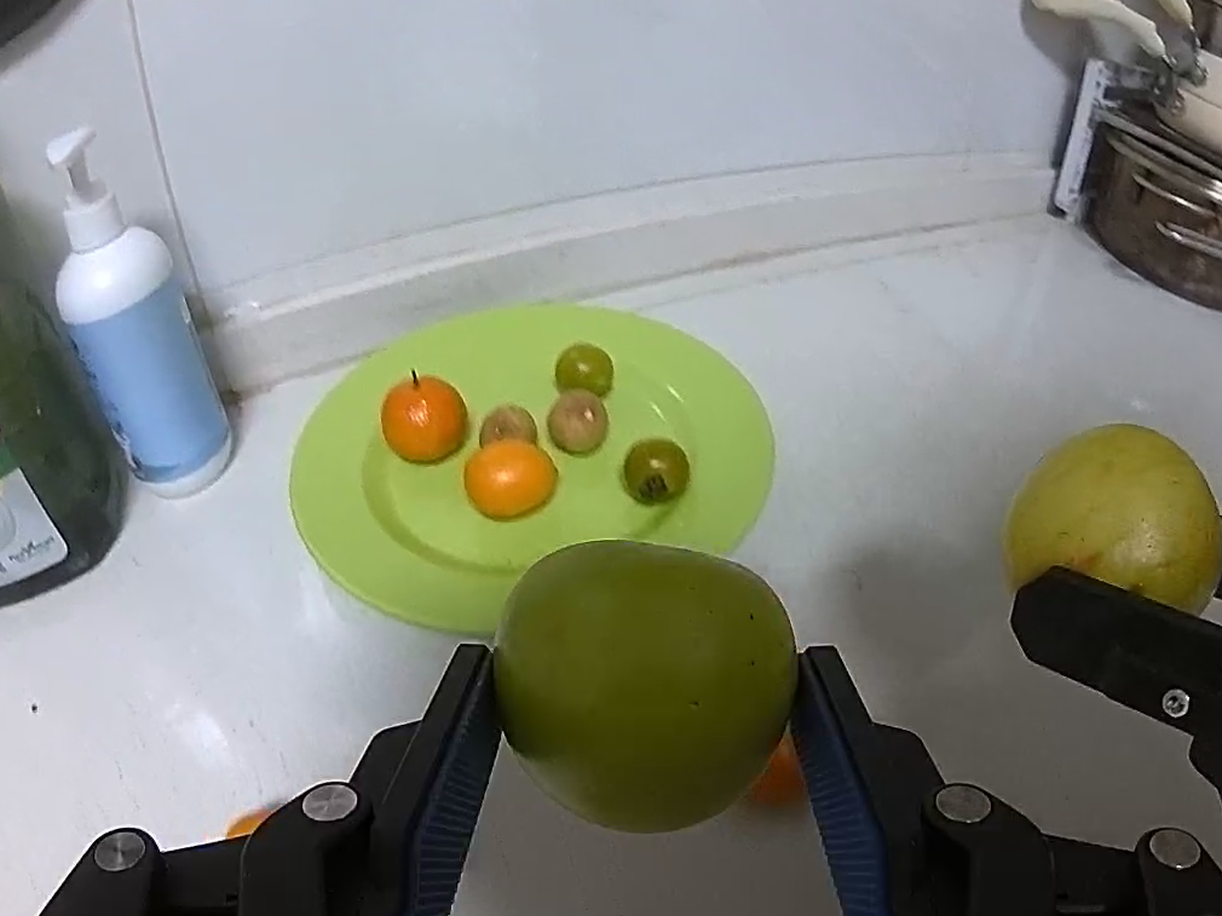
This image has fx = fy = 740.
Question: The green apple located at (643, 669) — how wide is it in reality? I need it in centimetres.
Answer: 4.4

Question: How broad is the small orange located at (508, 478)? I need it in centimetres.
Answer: 3.8

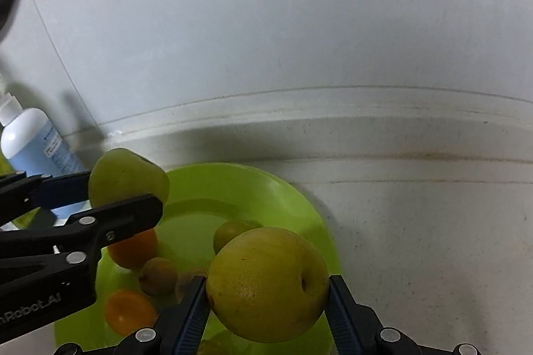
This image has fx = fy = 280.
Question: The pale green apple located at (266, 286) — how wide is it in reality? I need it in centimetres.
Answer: 4.7

